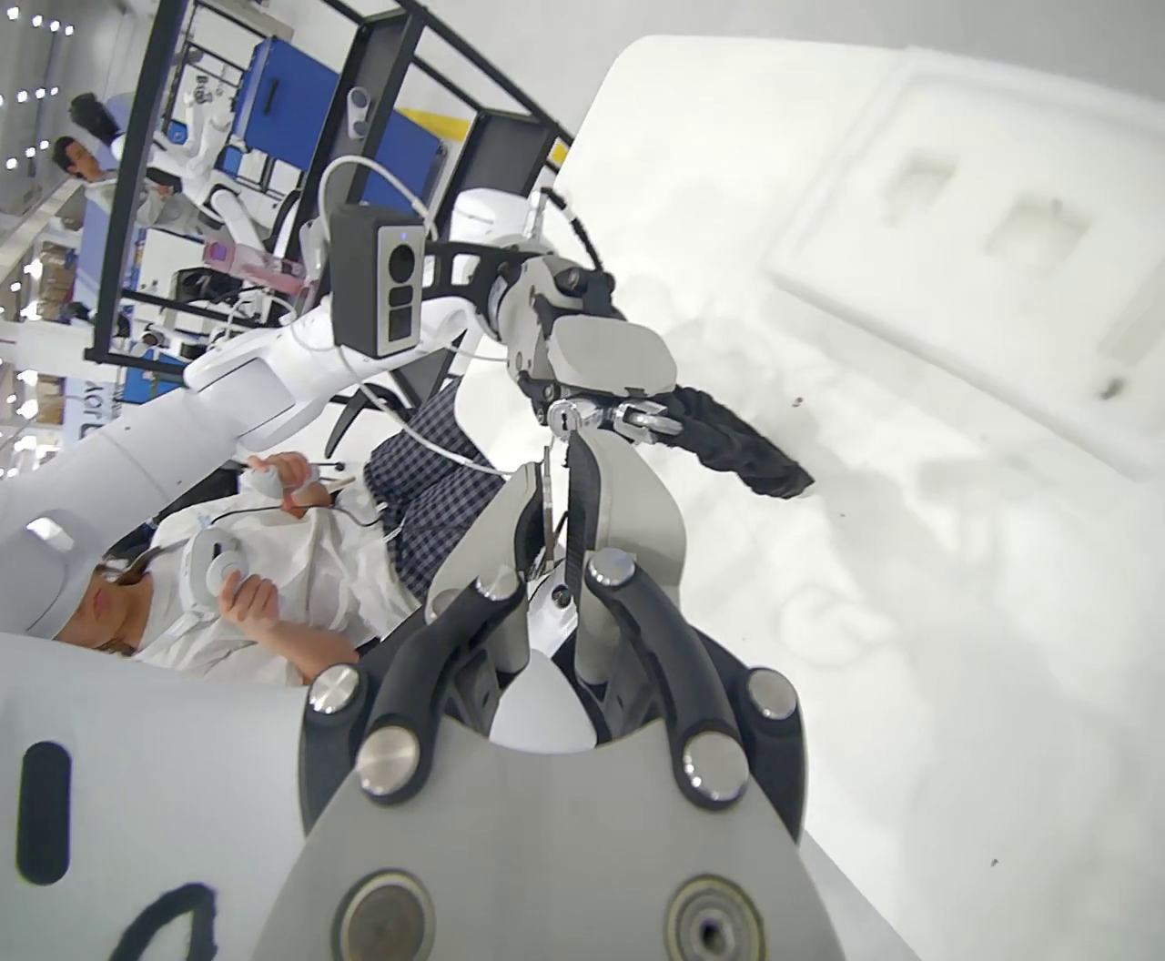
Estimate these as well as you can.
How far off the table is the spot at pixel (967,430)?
0.0 cm.
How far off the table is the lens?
42.9 cm.
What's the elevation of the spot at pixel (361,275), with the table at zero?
34.7 cm.
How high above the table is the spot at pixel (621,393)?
28.0 cm.
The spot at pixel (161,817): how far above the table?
40.0 cm.
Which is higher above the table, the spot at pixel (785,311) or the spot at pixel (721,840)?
The spot at pixel (721,840).
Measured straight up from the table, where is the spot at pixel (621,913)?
38.8 cm.
